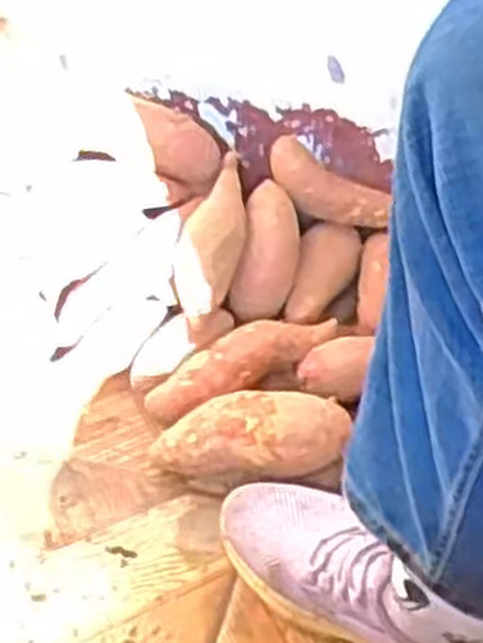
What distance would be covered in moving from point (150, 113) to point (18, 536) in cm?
37.5

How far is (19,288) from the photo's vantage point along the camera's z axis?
0.899 meters

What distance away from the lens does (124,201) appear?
89.8cm

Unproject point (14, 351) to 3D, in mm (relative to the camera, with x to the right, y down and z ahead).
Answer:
(-193, 26, 885)

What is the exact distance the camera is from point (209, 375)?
2.706 feet

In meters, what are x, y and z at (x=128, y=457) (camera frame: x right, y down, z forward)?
(-0.091, 0.110, 0.830)

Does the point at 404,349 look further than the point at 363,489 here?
No

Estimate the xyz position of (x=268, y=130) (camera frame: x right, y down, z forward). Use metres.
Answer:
(0.024, -0.172, 0.932)

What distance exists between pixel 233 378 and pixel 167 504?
11.4 centimetres

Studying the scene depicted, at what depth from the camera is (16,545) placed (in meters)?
0.766

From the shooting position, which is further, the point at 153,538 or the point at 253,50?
the point at 253,50

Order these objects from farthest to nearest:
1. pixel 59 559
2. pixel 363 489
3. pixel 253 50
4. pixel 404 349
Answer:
pixel 253 50 → pixel 59 559 → pixel 363 489 → pixel 404 349

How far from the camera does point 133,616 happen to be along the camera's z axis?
73.4 cm

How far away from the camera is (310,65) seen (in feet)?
2.874

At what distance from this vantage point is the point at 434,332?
478mm

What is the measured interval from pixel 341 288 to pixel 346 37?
215 millimetres

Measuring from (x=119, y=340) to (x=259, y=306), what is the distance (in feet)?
0.410

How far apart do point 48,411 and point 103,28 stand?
1.106 ft

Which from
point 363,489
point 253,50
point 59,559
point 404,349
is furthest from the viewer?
point 253,50

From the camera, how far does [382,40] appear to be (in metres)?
0.856

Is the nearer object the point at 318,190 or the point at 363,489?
the point at 363,489

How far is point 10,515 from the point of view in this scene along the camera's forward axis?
0.790 m

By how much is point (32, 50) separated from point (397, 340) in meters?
0.526
